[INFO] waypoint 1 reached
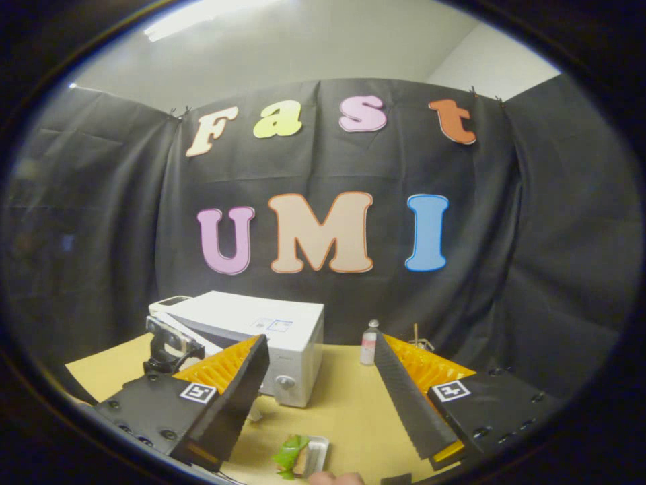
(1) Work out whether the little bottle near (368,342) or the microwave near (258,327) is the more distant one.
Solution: The little bottle.
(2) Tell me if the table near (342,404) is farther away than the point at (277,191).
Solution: Nope.
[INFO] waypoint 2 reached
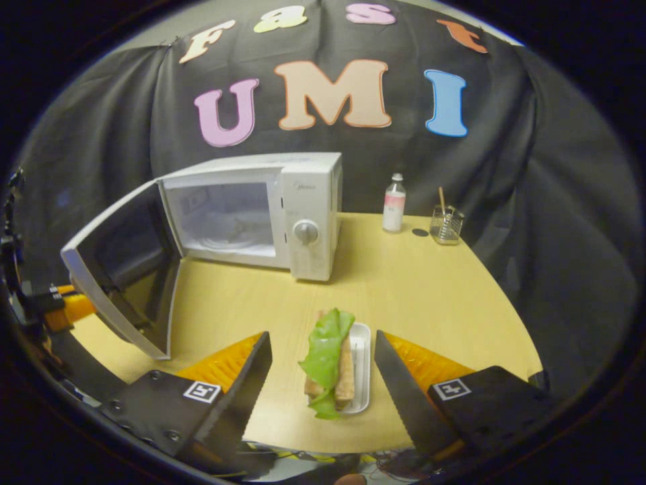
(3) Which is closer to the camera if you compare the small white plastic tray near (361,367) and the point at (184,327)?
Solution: The small white plastic tray near (361,367).
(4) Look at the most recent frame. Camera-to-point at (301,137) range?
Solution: 63.8 cm.
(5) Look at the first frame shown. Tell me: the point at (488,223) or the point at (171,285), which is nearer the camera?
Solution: The point at (488,223).
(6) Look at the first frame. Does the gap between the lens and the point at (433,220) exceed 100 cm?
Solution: Nope.
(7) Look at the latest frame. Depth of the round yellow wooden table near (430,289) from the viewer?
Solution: 41.6 cm.
